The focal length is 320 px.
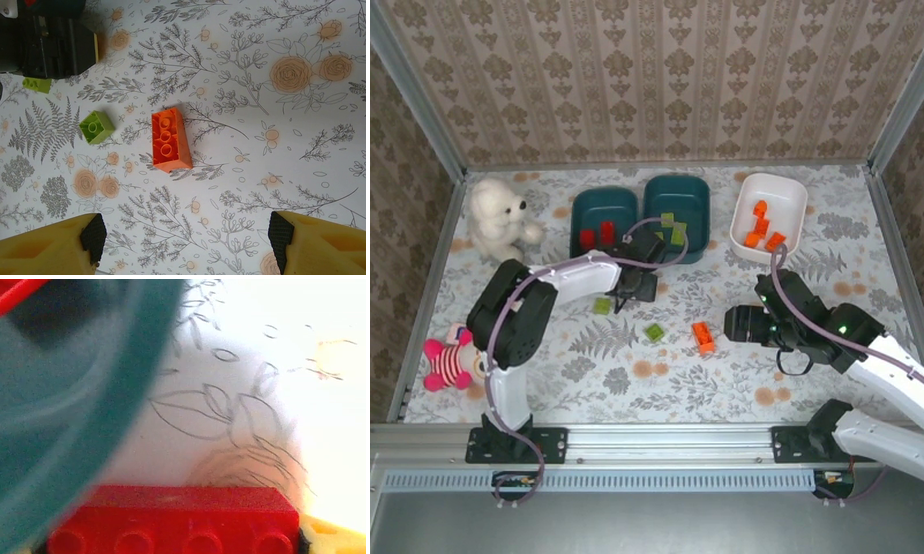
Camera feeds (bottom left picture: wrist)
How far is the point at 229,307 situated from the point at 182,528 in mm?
65

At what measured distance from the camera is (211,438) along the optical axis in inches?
3.95

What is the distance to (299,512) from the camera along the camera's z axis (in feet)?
0.334

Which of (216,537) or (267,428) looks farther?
(267,428)

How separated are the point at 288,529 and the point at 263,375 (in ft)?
0.146

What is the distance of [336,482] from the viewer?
0.101 meters

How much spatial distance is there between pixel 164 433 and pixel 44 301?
0.054 m

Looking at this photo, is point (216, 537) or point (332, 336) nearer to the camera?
point (216, 537)

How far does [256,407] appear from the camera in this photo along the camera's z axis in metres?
0.099

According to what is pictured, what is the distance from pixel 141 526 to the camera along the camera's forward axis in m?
0.078

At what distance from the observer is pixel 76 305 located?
9.2cm

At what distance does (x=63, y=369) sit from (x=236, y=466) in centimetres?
6.1

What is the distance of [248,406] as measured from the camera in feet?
0.326

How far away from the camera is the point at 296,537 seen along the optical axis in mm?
81

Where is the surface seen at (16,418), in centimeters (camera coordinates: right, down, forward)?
(-5.2, 0.1, 9.5)

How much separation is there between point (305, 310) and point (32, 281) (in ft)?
0.252

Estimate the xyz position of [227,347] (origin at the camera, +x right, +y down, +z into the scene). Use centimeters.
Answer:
(1.4, -2.1, 9.8)

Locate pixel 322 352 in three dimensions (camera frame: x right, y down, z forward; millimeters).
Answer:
(42, -19, 98)

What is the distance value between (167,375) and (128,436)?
2.3 centimetres

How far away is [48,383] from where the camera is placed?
94 millimetres

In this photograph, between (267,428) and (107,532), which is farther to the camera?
(267,428)
